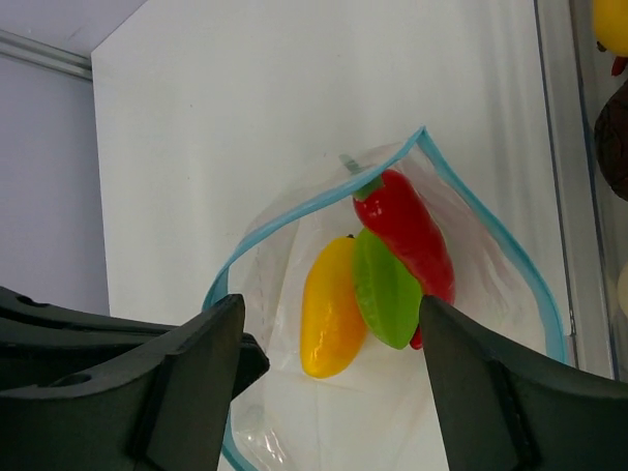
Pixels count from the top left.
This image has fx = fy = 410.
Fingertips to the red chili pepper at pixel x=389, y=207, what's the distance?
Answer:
7.0 cm
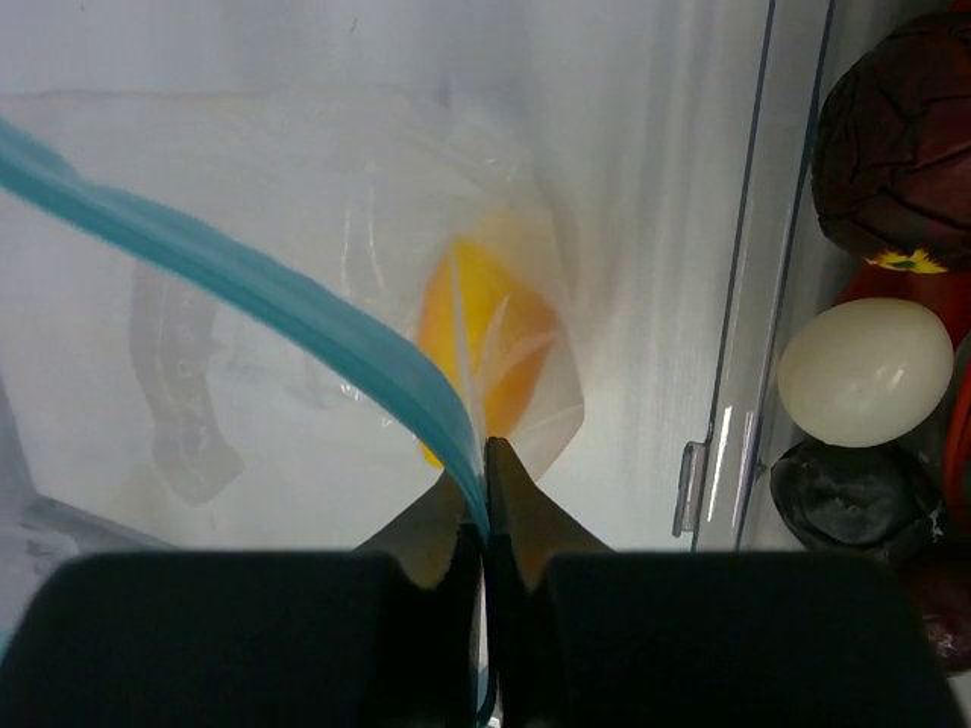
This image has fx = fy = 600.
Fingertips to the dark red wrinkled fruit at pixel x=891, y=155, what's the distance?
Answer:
13.2 cm
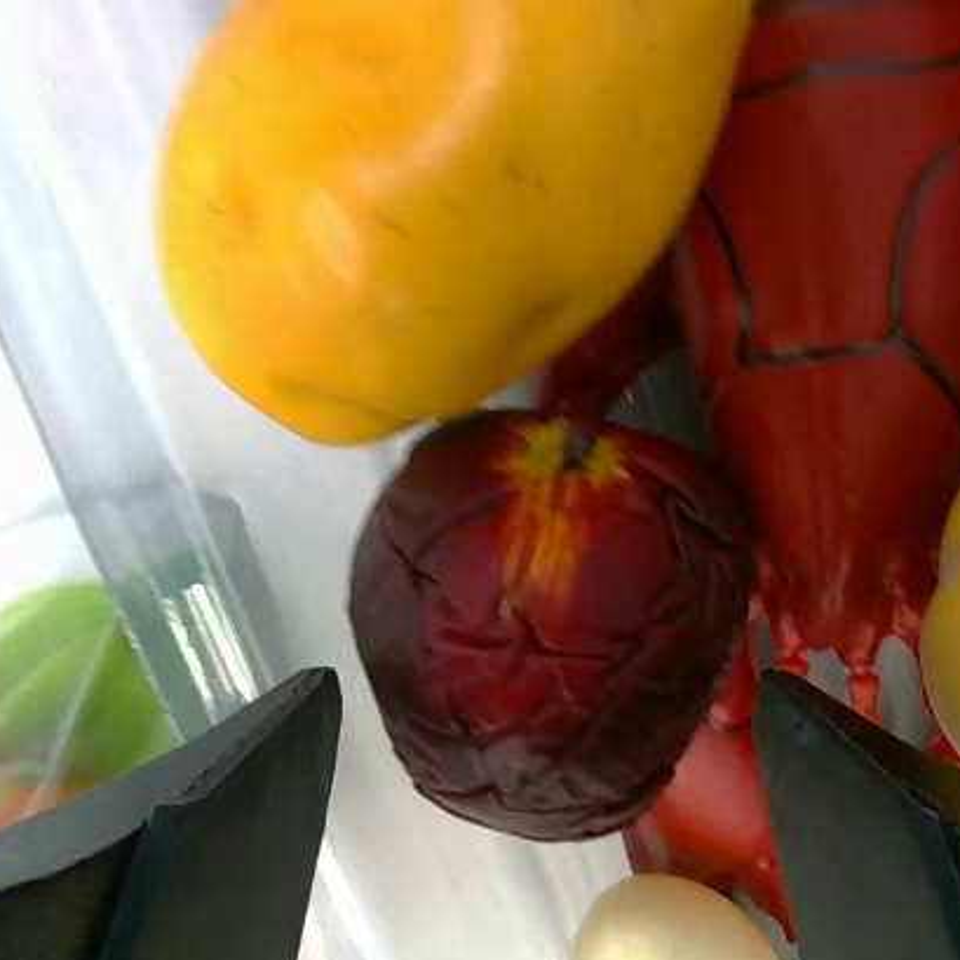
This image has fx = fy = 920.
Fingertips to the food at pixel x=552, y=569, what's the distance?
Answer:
3.3 cm
